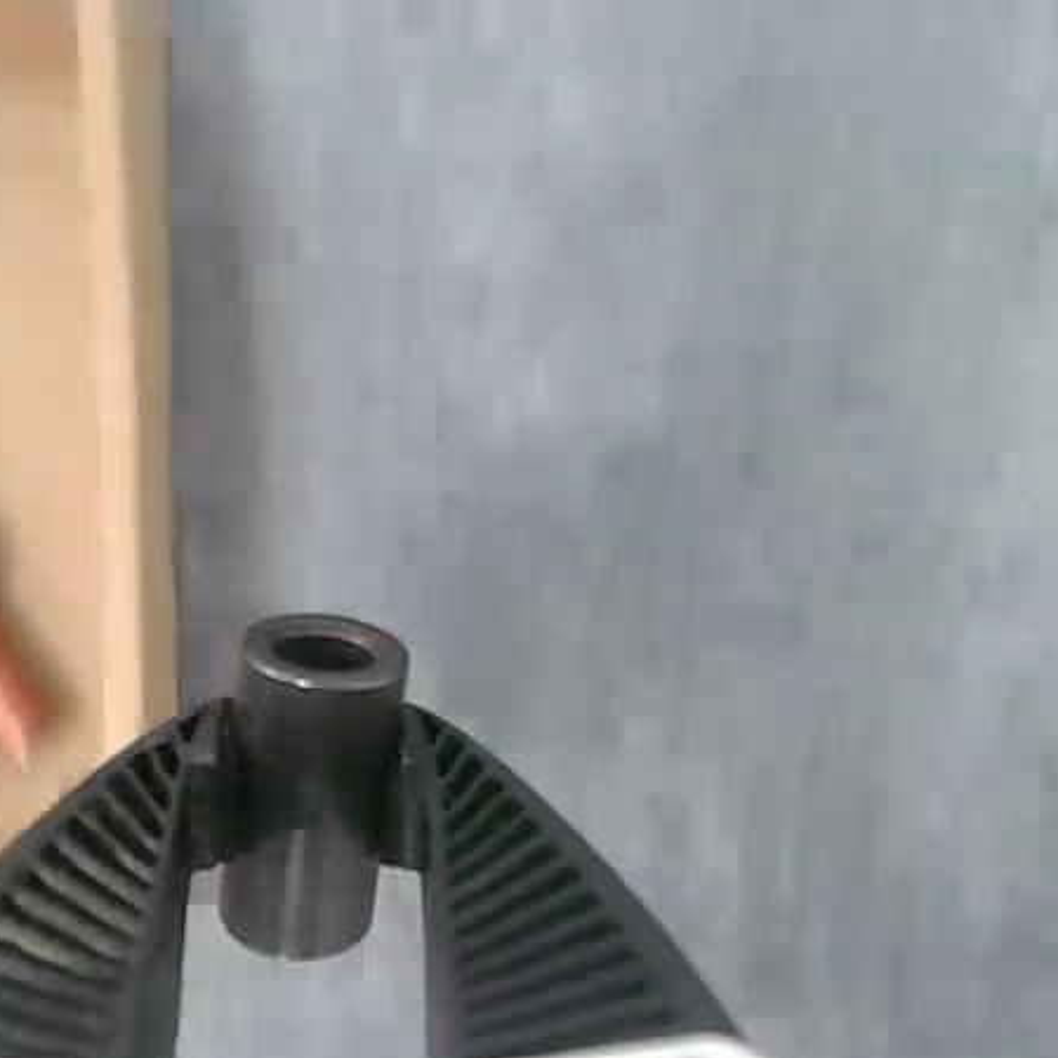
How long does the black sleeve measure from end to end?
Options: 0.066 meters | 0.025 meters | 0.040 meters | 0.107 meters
0.040 meters
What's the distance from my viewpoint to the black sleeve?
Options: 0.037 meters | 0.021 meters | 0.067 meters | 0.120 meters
0.120 meters
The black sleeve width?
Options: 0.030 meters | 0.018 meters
0.018 meters
